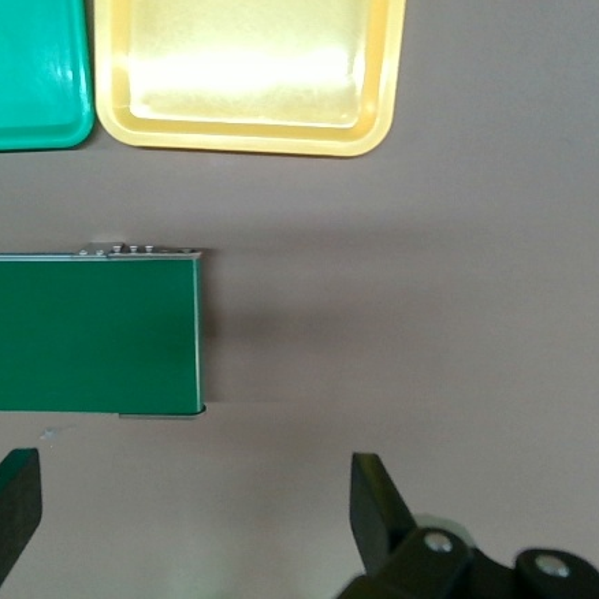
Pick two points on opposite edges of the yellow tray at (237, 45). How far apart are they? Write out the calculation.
Physical span ≈ 26.4 cm
Edges: (96, 49), (398, 49)
Span in the image = 398 - 96 = 302 px
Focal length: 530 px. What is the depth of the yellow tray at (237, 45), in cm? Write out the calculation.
Distance = focal length · physical span / span in the image = 530 · 26.4 / 302 = 46.3 cm
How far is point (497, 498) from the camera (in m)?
0.59
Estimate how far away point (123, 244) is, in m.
0.53
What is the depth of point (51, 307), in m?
0.48
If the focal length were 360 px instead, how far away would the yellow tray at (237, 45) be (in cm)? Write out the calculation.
Distance = focal length · physical span / span in the image = 360 · 26.4 / 302 = 31.5 cm
